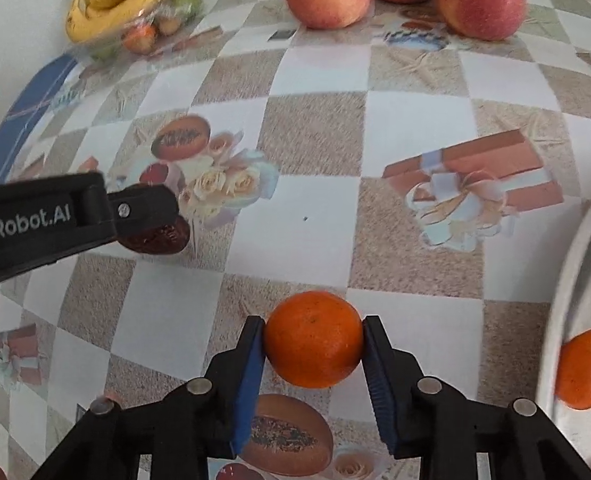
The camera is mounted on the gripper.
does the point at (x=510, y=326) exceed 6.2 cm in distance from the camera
yes
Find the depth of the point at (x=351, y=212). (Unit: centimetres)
16.4 cm
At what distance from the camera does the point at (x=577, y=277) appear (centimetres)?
11.0 cm
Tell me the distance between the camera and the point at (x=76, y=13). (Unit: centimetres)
27.8 cm
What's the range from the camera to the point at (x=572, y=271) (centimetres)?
9.5 cm
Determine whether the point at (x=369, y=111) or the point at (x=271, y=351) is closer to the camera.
the point at (x=271, y=351)
